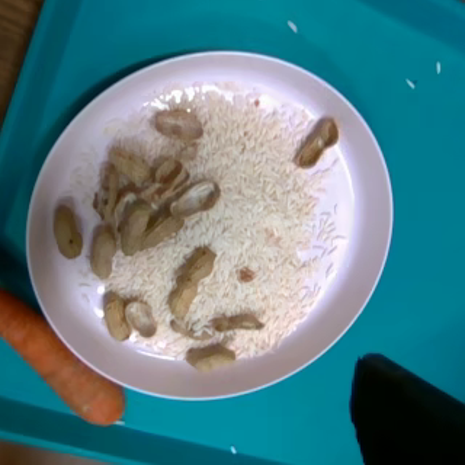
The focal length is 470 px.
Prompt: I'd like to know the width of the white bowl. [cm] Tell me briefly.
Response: Close to 18.4 cm.

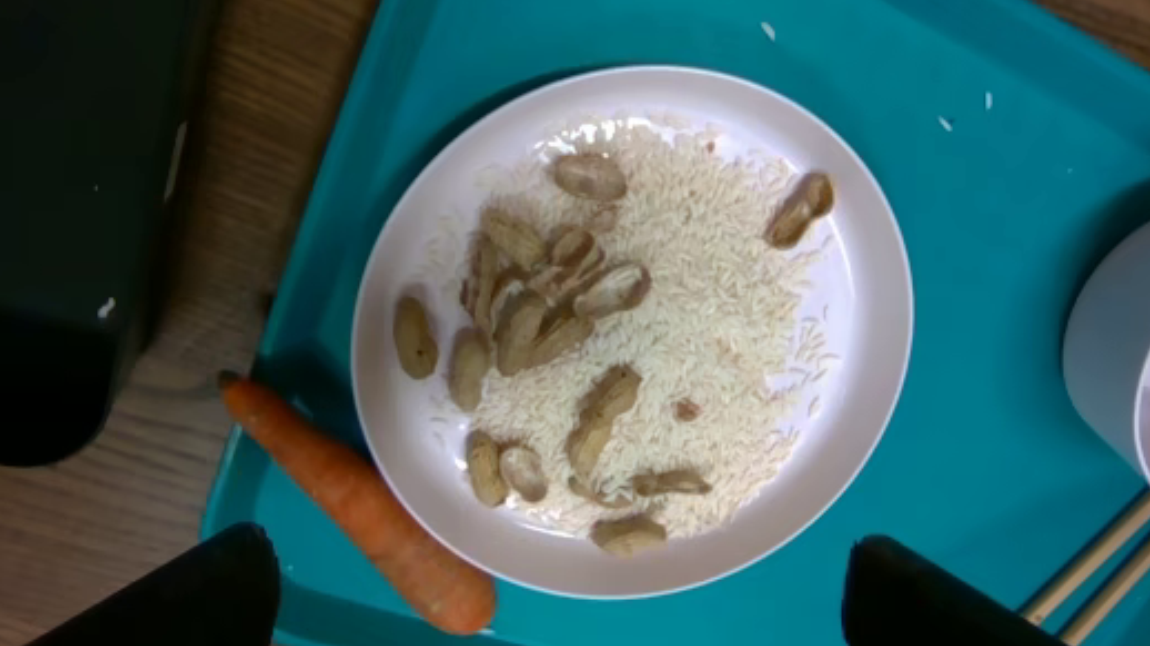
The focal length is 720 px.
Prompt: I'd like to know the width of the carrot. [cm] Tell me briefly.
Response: Close to 2.0 cm.

